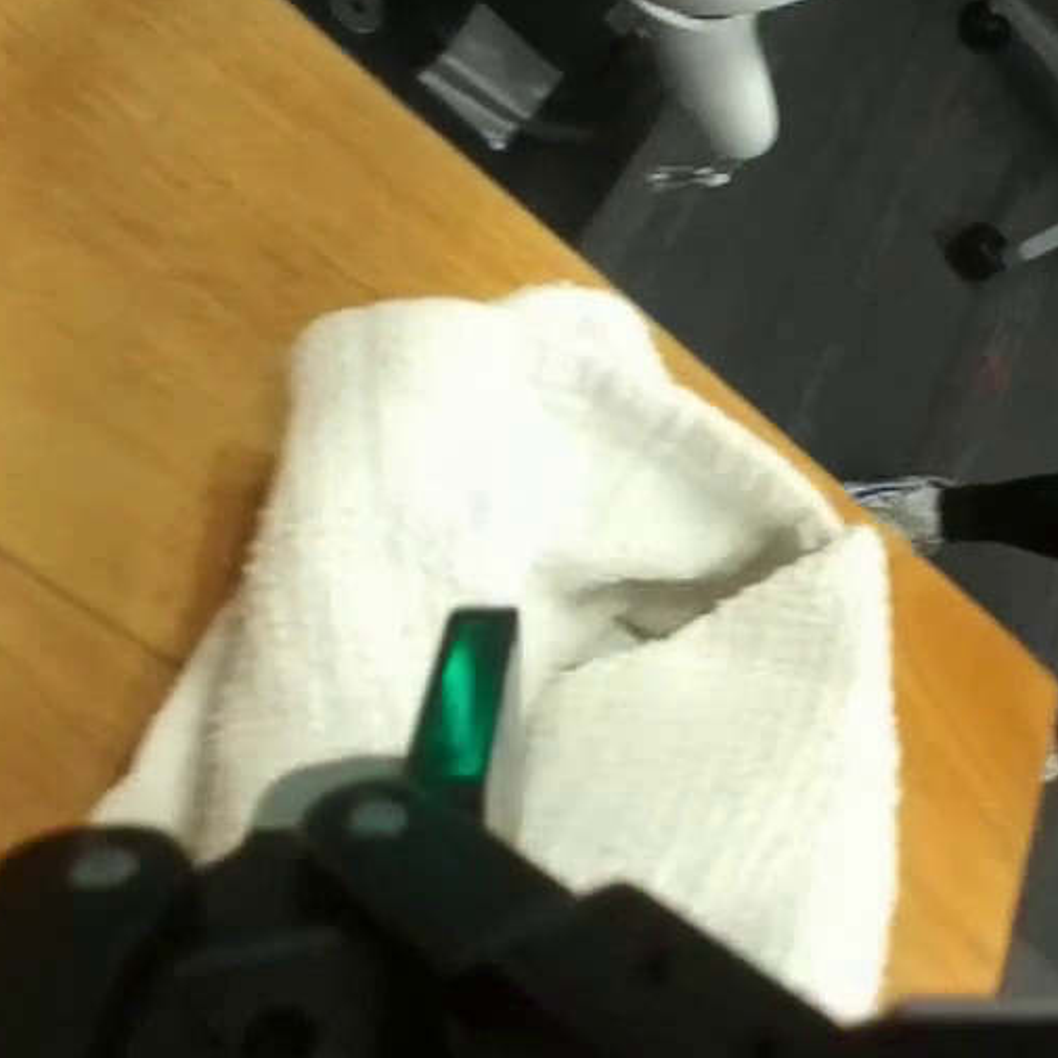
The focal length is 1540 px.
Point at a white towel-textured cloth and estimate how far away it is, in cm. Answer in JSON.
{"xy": [518, 474], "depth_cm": 28.3}
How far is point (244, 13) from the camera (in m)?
0.34
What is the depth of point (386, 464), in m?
0.27
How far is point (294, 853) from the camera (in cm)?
11.3
